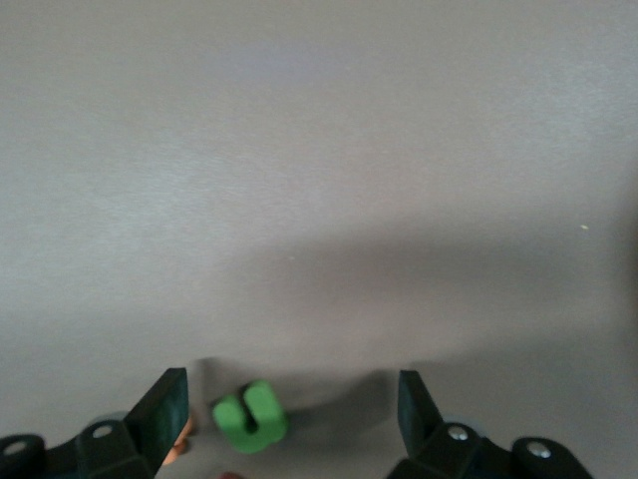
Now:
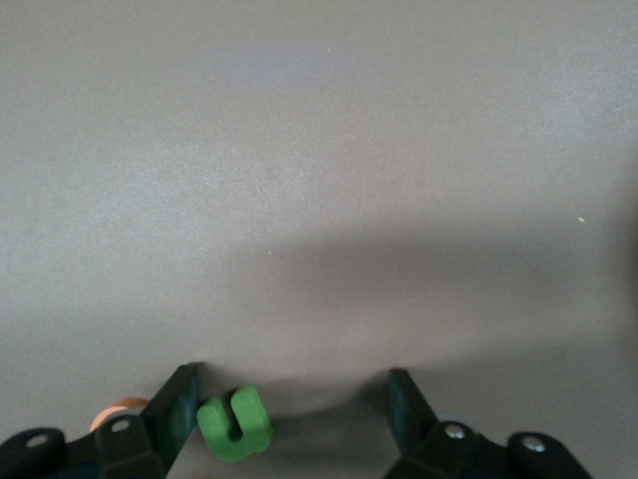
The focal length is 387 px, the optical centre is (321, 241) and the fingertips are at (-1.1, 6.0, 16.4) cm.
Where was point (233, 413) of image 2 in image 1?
[247, 406]
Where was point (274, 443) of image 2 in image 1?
[289, 433]
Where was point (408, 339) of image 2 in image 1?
[416, 335]
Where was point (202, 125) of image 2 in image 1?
[212, 124]
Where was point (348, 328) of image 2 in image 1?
[358, 325]
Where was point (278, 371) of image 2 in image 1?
[288, 366]
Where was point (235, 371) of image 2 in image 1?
[246, 367]
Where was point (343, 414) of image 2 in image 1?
[354, 404]
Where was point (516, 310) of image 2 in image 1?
[522, 311]
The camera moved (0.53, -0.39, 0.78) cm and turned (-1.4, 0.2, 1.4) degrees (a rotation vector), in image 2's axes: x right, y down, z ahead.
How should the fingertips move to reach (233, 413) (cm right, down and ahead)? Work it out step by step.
Same point in image 1: (247, 406)
Lens distortion: small
With the camera's turn undone = (247, 406) rotated by (1.4, -0.2, -1.4) degrees = (250, 397)
Shift in x = 250 − 233 = 17 px
Pixels from centre = 250 − 321 = -71 px
Depth = (focal length × move right − pixels from centre × move ahead) ÷ shift = (387 × 0.53 − (-71) × 0.78) ÷ 17 = (205.11 − (-55.38)) ÷ 17 = 260.49 ÷ 17 = 15.3 cm
Right of the camera = (x − centre x) × depth ÷ focal length = (233 − 321) × 15.3 ÷ 387 = -3.5 cm
Down from the camera = (y − centre y) × depth ÷ focal length = (413 − 241) × 15.3 ÷ 387 = 6.8 cm
From the fingertips = (right, down, depth) − fingertips = (-3.5, 6.8, 15.3) − (-1.1, 6.0, 16.4) = (-2.4, 0.8, -1.1) cm
Between the fingers? maybe
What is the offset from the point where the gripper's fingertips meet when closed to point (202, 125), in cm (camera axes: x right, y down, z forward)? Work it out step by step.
Same point in image 1: (212, 124)
Lens distortion: small
With the camera's turn undone = (212, 124) rotated by (1.4, -0.2, -1.4) degrees = (207, 116)
Shift in y = 116 − 125 = -9 px, too small to triangulate
Depth by eye ≈ 14.7 cm
Right of the camera = (x − centre x) × depth ÷ focal length = (202 − 321) × 14.7 ÷ 387 = -4.5 cm
Down from the camera = (y − centre y) × depth ÷ focal length = (125 − 241) × 14.7 ÷ 387 = -4.4 cm
From the fingertips = (right, down, depth) − fingertips = (-4.5, -4.4, 14.7) − (-1.1, 6.0, 16.4) = (-3.4, -10.4, -1.7) cm
Between the fingers? no
